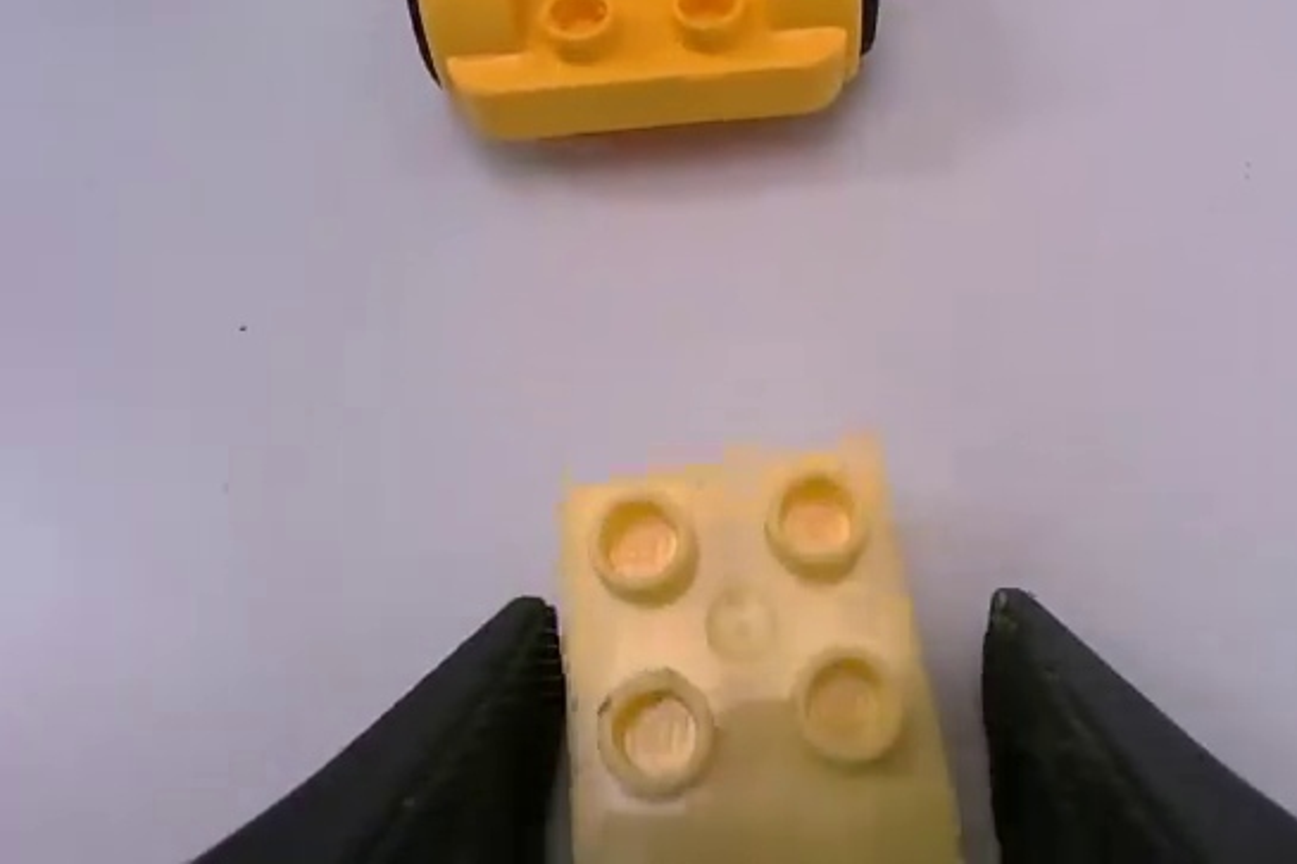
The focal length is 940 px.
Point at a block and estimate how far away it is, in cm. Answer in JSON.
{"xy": [753, 722], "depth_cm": 8.0}
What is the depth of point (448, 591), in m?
0.10
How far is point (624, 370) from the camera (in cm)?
11.8
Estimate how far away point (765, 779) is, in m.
0.08
